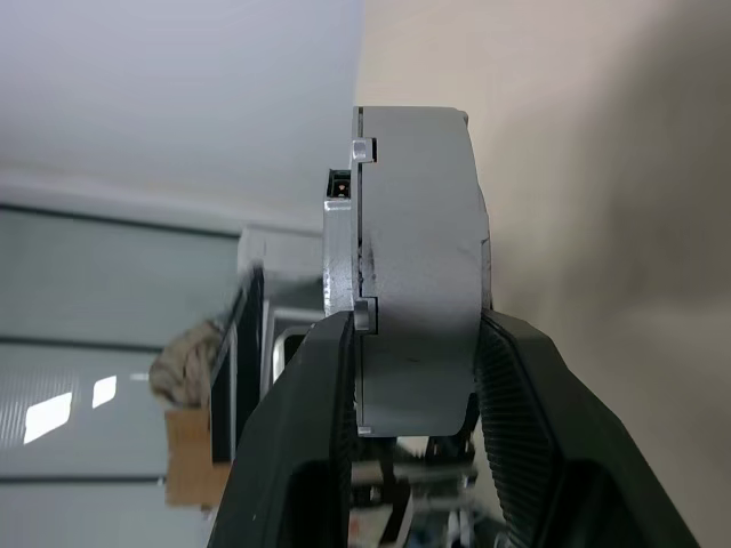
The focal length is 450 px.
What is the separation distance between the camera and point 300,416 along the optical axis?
0.063m

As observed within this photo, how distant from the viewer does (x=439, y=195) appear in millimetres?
94

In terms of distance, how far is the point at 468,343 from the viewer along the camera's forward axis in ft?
0.299

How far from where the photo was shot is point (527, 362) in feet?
0.235

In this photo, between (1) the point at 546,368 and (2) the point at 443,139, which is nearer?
(1) the point at 546,368

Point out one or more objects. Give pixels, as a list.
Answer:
- lid (339,246)

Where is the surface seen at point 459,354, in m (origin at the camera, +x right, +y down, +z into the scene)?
(0.020, 0.016, 0.092)

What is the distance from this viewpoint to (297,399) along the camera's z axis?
0.066 metres

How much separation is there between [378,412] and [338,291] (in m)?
0.029

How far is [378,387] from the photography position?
0.097 meters

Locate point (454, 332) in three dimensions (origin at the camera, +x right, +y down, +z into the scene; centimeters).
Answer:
(1.9, 1.2, 9.0)

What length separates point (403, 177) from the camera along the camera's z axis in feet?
0.317

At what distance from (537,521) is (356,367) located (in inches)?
1.65

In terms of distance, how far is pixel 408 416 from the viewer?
0.103 m

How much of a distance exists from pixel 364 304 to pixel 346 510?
1.43 inches

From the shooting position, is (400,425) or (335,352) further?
(400,425)
